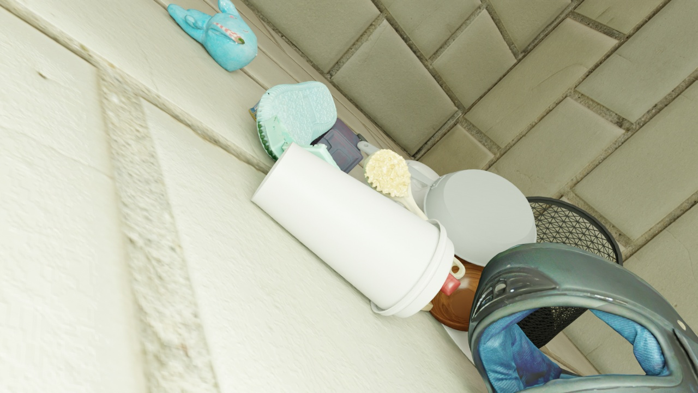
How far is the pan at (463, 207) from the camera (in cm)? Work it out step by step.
Opposite edges: (407, 160), (486, 264)
True span across the view ≈ 22.5 cm
Span in pixels = √((486 - 407)² + (264 - 160)²) = 131 px
Focal length ≈ 500 px
Distance = focal length · true span / span in pixels = 500 · 22.5 / 131 = 85.9 cm
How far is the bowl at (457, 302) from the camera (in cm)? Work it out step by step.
Opposite edges: (464, 260), (448, 326)
True span across the view ≈ 11.2 cm
Span in pixels = √((464 - 448)² + (326 - 260)²) = 68 px
Distance = focal length · true span / span in pixels = 500 · 11.2 / 68 = 82.4 cm
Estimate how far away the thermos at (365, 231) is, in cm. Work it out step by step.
Opposite edges: (275, 163), (438, 292)
True span across the view ≈ 24.3 cm
Span in pixels = √((438 - 275)² + (292 - 163)²) = 208 px
Distance = focal length · true span / span in pixels = 500 · 24.3 / 208 = 58.4 cm
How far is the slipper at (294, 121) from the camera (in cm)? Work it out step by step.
Opposite edges: (257, 129), (334, 102)
True span across the view ≈ 13.4 cm
Span in pixels = √((334 - 257)² + (129 - 102)²) = 82 px
Distance = focal length · true span / span in pixels = 500 · 13.4 / 82 = 81.7 cm
